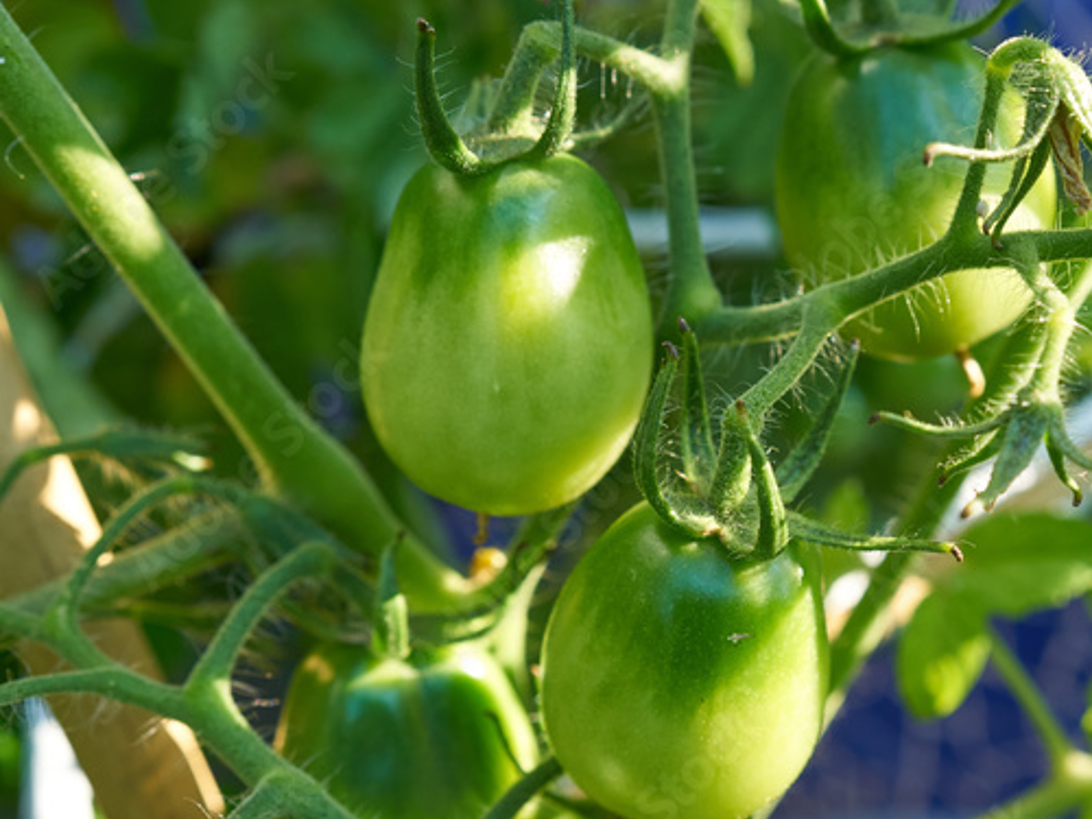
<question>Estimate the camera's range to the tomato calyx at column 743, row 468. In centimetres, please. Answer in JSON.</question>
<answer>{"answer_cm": 30.6}</answer>
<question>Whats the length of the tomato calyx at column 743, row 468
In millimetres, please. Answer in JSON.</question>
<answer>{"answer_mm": 46}</answer>
